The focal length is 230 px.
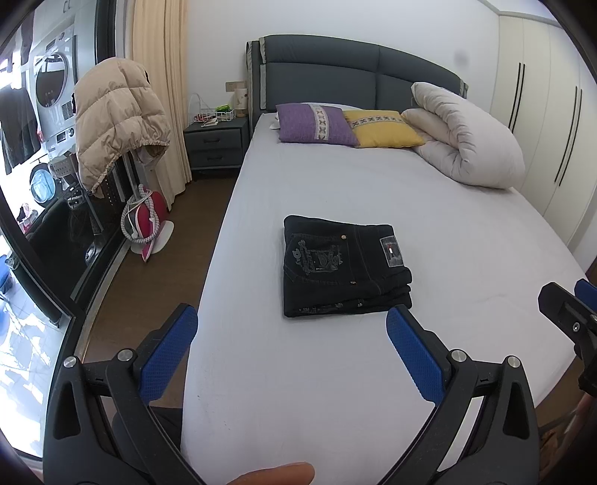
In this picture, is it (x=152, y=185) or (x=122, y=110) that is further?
(x=152, y=185)

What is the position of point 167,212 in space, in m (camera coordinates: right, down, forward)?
(-0.825, -0.175, 1.333)

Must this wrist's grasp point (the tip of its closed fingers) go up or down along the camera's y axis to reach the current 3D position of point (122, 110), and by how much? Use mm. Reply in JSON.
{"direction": "up", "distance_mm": 602}

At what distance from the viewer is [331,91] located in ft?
5.05

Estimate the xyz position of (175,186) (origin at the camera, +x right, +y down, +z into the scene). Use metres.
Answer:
(-0.823, -0.366, 1.422)

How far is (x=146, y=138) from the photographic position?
0.91 meters

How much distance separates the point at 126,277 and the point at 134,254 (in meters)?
0.16

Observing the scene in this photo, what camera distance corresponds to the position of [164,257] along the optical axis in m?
1.07

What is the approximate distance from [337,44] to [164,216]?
5.892ft

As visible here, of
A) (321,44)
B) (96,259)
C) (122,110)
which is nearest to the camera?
(122,110)

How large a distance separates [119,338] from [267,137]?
103.8 cm

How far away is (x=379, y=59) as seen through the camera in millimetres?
1366

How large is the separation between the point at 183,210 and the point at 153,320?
771 mm

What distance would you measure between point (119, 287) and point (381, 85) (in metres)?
2.29

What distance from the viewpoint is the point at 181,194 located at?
4.888 feet

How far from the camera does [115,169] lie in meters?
0.96

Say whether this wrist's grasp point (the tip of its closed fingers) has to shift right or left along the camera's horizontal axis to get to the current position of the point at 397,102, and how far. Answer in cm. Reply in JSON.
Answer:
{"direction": "right", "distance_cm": 88.0}

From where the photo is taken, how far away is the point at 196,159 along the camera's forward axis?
1573mm

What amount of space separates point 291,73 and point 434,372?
75.40 inches

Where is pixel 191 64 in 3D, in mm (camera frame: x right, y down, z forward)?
(-869, -1475, 1378)

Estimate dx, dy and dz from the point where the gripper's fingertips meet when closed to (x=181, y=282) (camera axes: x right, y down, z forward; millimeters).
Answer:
(-522, 167, 840)

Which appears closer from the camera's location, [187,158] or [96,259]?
[96,259]

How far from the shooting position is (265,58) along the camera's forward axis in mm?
1352

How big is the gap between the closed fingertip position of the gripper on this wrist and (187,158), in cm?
170.2

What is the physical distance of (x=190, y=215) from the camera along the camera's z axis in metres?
1.32

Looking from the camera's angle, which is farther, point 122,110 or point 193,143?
point 193,143

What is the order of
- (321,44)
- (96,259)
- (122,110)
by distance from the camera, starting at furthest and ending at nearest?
1. (321,44)
2. (96,259)
3. (122,110)
